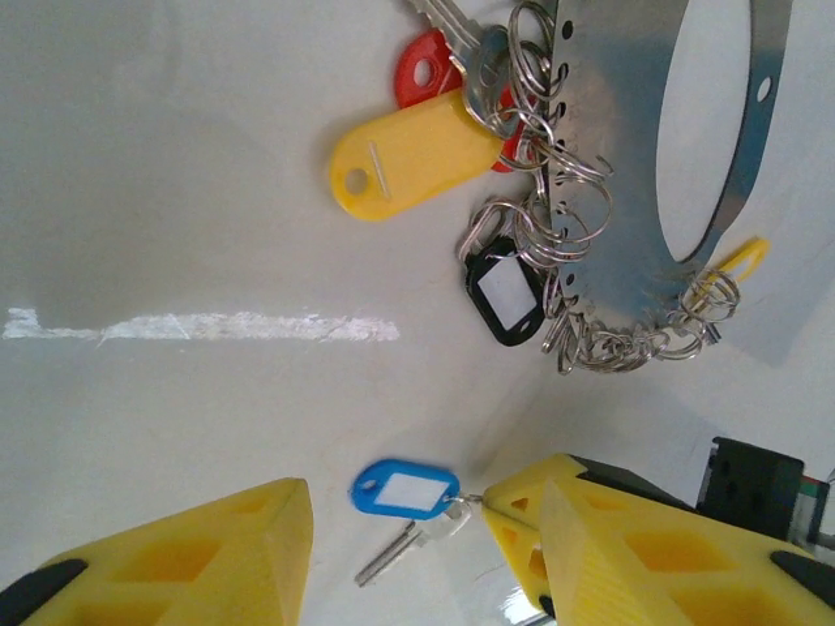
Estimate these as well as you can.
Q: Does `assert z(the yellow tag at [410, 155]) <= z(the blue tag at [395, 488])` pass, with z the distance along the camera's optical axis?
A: Yes
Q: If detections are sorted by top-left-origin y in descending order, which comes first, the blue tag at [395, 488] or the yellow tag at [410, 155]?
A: The blue tag
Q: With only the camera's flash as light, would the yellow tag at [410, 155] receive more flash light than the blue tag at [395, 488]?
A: Yes
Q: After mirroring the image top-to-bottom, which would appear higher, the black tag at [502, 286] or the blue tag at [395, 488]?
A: The blue tag
